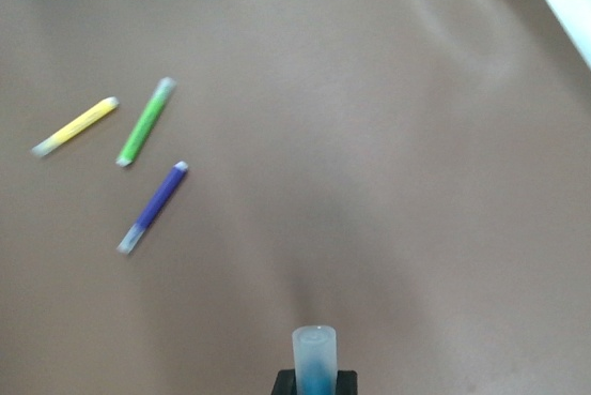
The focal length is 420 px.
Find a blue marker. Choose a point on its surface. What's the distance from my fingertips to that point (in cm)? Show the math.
Where the fingertips would meet: at (317, 393), depth ≈ 16.4 cm
Blue marker: at (179, 170), depth ≈ 52.6 cm
Ahead = object depth − fingertip depth = 52.6 − 16.4 = 36.2 cm
Right of the fingertips ≈ -20.1 cm
Down from the fingertips ≈ -15.1 cm
Total distance = √(ahead² + right² + down²) = √(36.2² + (-20.1)² + (-15.1)²) = 44.1 cm
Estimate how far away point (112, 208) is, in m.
0.55
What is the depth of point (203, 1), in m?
0.60
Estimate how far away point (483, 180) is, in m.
0.46
